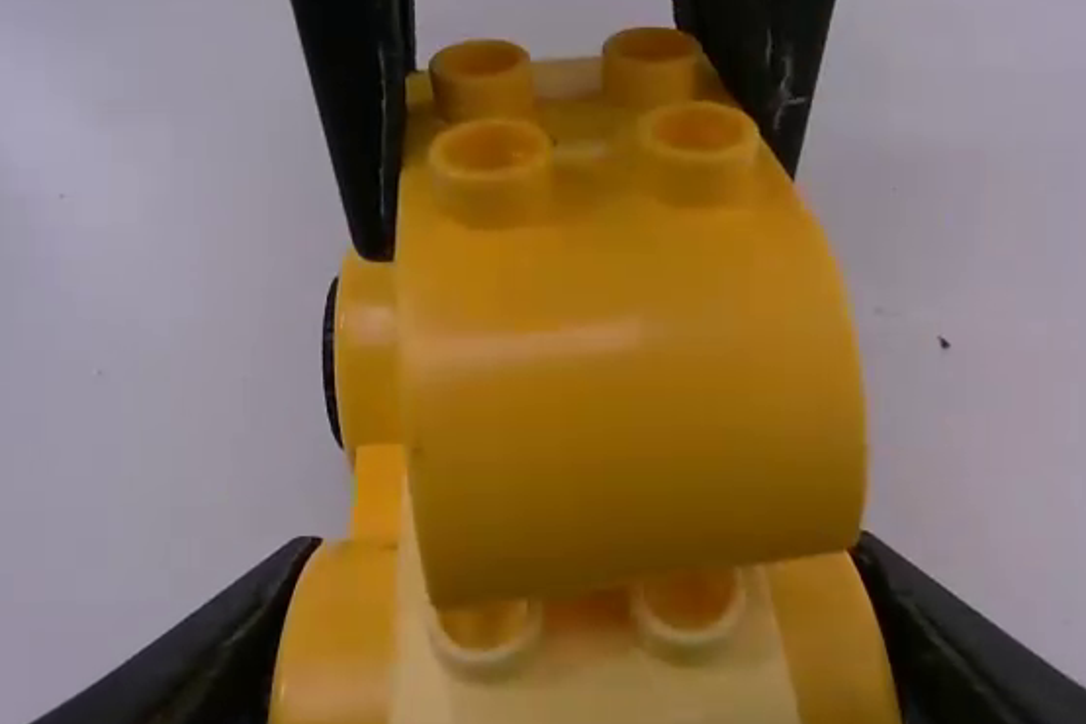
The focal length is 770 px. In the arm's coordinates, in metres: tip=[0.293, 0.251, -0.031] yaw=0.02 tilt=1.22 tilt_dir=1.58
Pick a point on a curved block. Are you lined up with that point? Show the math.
Curved block: pixel (627, 386)
Where the gripper would land if lowered vertically: (585, 578)
Gap right in the image ≈ 0.002 m
Gap up in the image ≈ -0.008 m (measured parallel to the ground, though from here the point appears above the landing spot)
Image right, in the arm's axes = (cos(yaw), sin(yaw)) = (cos(0.02), sin(0.02)) = (1.000, 0.020)
Image up, in the arm's axes = (-sin(yaw), cos(yaw)) = (-0.020, 1.000)
Move = gap right · image right + gap up · image up = 0.002 · (1.000, 0.020) + (-0.008) · (-0.020, 1.000) = (0.002, -0.008) m
Target = tip + move = (0.293, 0.251) + (0.002, -0.008) = (0.295, 0.243) m
Distance to move = √(0.002² + (-0.008)²) = 0.008 m
Lined up (within 0.02 m)? 0.008 < 0.02, so yes
